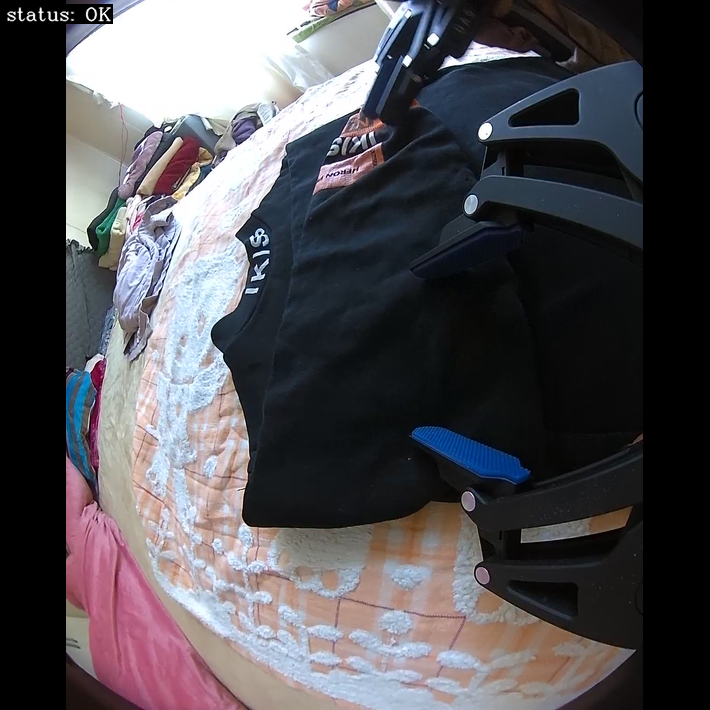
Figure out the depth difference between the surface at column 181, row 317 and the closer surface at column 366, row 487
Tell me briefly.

That's about 9.2 in.

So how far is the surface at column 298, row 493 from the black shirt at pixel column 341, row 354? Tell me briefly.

Around 2.9 in.

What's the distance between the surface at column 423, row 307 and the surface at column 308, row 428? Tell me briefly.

Approximately 3.1 in.

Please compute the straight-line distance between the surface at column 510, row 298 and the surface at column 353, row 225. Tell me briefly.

4.3 in

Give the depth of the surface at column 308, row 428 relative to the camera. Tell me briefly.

Its depth is about 5.1 in.

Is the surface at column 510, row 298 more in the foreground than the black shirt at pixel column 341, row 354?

yes

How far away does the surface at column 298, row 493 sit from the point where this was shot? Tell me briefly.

4.8 in.

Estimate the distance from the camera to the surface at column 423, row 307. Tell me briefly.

It's about 4.5 in away.

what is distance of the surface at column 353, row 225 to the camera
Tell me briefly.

It's roughly 6.4 in from the lens.

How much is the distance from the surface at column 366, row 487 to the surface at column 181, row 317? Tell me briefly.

My estimate is 14.4 in.

